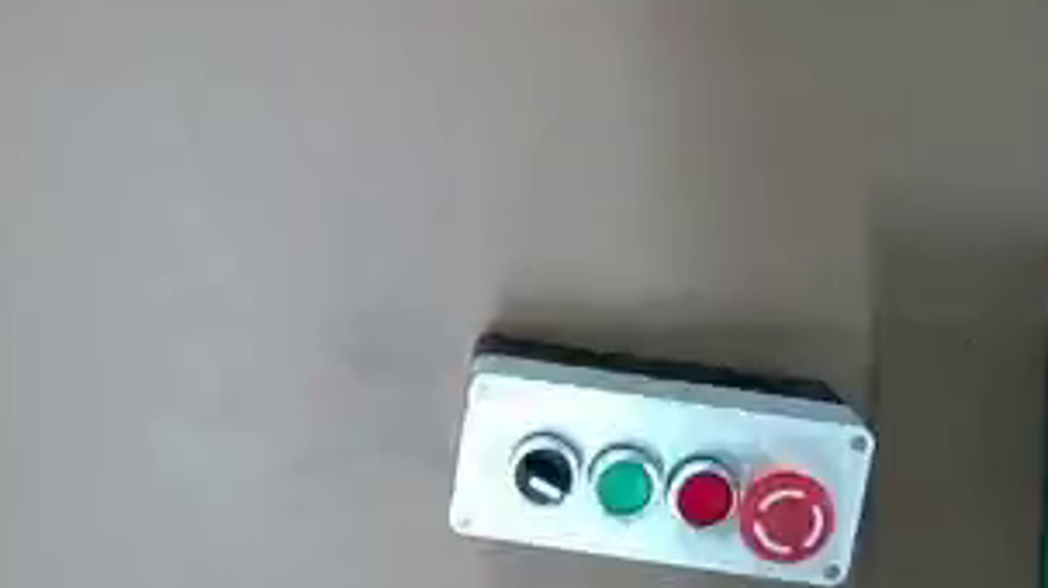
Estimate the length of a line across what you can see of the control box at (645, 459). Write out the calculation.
Actual span ≈ 16.7 cm
Edges: (464, 433), (861, 490)
Span in pixels = √((861 − 464)² + (490 − 433)²) = 401 px
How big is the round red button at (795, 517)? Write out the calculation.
Actual span ≈ 3.8 cm
Edges: (741, 517), (835, 517)
Span in pixels = 835 − 741 = 94 px
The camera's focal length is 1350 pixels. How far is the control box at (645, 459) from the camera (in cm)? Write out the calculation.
Depth = focal length × actual span / span in pixels = 1350 × 16.7 / 401 = 56.2 cm
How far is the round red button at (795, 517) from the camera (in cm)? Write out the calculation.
Depth = focal length × actual span / span in pixels = 1350 × 3.8 / 94 = 54.6 cm
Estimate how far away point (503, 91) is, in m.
0.60
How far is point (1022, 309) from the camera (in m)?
0.61
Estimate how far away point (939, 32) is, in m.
0.59
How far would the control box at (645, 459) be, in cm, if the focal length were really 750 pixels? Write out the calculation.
Depth = focal length × actual span / span in pixels = 750 × 16.7 / 401 = 31.2 cm
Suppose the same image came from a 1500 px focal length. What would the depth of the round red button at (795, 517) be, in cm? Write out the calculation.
Depth = focal length × actual span / span in pixels = 1500 × 3.8 / 94 = 60.6 cm
